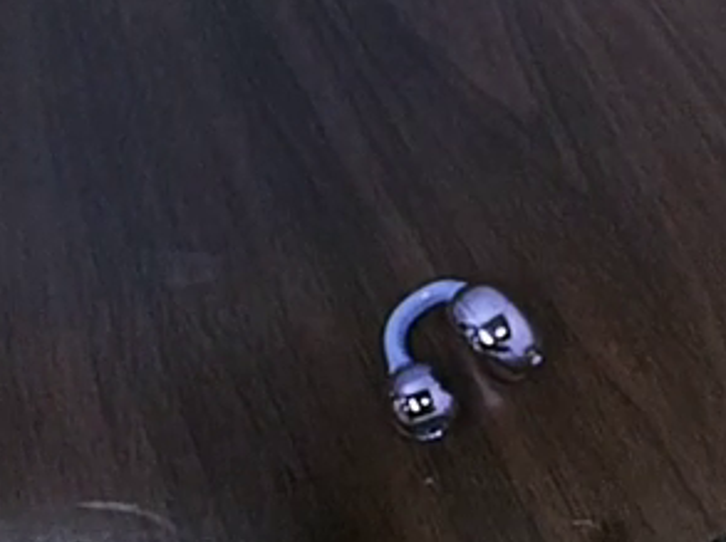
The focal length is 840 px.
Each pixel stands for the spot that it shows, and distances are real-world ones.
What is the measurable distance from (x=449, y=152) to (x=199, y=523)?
0.086 metres

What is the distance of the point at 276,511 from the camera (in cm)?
14.1

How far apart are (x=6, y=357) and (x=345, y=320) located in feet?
0.225

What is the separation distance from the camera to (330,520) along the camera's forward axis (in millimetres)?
140

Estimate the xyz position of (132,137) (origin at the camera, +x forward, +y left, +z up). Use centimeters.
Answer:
(17.7, 5.0, 2.8)

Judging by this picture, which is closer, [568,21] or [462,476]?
[462,476]

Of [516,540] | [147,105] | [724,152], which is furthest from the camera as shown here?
[147,105]

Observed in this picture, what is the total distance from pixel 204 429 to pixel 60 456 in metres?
0.029

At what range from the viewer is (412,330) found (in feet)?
0.498

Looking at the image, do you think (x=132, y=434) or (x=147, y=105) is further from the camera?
(x=147, y=105)

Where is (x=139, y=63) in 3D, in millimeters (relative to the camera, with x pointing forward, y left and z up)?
(186, 52, 47)

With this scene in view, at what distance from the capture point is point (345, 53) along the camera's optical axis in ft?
0.592

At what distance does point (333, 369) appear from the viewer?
0.151 meters

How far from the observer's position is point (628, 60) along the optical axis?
6.78 inches

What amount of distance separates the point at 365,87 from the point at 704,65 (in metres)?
0.075

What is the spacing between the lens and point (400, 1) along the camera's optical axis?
185 mm

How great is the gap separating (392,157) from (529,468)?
0.067 meters

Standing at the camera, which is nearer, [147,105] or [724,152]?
[724,152]

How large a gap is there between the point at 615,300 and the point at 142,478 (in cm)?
9.2

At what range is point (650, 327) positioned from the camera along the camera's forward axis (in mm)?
147

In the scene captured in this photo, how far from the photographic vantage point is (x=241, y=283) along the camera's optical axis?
6.30 inches

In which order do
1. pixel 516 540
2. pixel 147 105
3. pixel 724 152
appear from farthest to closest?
pixel 147 105
pixel 724 152
pixel 516 540

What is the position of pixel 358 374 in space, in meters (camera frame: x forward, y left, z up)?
(0.150, 0.001, -0.019)
